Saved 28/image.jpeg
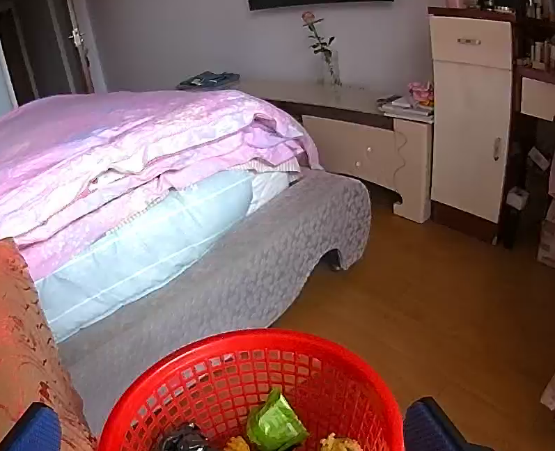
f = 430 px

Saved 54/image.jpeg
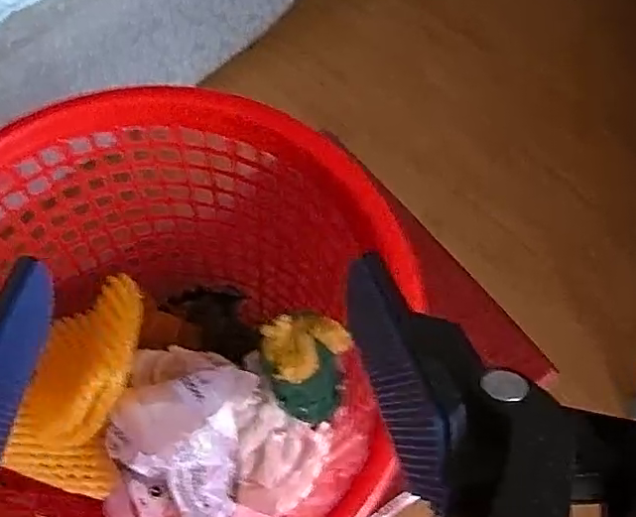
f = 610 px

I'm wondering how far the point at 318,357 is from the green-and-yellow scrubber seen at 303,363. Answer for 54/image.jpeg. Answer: Roughly 0.6 cm.
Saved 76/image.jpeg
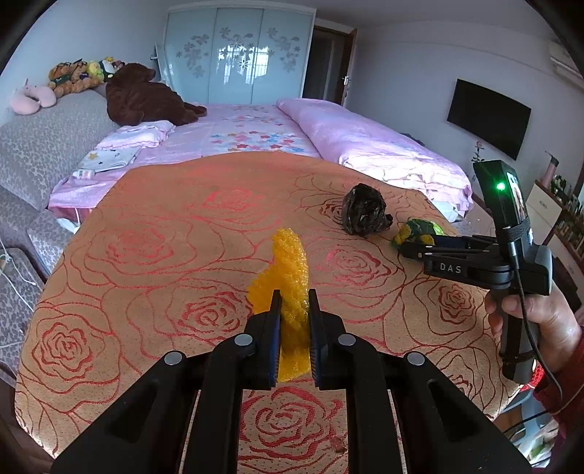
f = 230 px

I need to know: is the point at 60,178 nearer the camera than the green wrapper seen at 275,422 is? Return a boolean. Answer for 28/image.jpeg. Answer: False
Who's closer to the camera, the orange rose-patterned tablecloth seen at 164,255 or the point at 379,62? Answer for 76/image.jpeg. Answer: The orange rose-patterned tablecloth seen at 164,255.
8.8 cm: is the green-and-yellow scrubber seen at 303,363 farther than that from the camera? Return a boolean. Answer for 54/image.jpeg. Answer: True
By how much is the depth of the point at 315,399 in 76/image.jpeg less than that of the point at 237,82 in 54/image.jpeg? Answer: 83.0 cm.
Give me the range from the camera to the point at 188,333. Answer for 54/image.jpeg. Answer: Roughly 29.1 cm.
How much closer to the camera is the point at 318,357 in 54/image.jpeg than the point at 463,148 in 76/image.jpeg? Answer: 137.6 cm.
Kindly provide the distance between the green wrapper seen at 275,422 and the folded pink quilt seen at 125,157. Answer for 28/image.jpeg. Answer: Roughly 68.8 cm.
